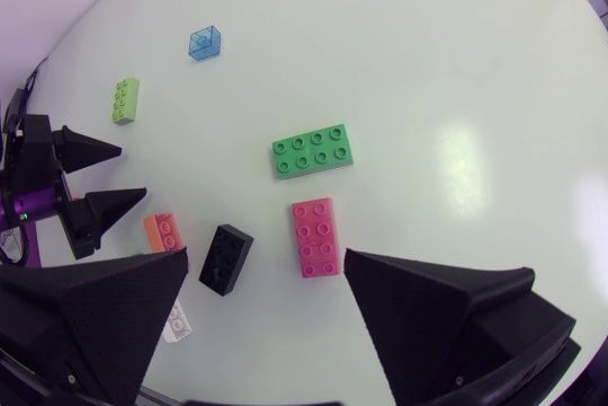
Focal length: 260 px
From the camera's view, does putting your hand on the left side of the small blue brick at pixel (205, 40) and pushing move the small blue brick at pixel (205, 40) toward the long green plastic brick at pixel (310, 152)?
yes
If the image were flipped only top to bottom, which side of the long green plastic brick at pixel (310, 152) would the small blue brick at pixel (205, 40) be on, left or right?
left
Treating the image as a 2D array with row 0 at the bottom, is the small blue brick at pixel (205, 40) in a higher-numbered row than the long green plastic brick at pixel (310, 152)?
yes
